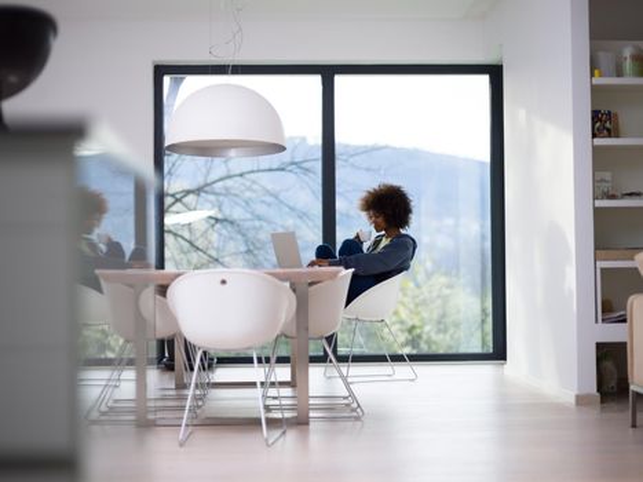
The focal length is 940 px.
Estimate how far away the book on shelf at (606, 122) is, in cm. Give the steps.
Edges: (605, 109), (605, 137)
Actual span ≈ 17.3 cm
Apparent span = 137 - 109 = 28 px
Depth = focal length × actual span / apparent span = 940 × 17.3 / 28 = 580.8 cm
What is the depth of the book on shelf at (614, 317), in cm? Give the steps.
Edges: (601, 317), (626, 316)
Actual span ≈ 14.6 cm
Apparent span = √((626 - 601)² + (317 - 316)²) = 25 px
Depth = focal length × actual span / apparent span = 940 × 14.6 / 25 = 549.0 cm
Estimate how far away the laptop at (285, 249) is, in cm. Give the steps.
Edges: (282, 232), (291, 268)
Actual span ≈ 23.2 cm
Apparent span = √((291 - 282)² + (268 - 232)²) = 37 px
Depth = focal length × actual span / apparent span = 940 × 23.2 / 37 = 589.4 cm
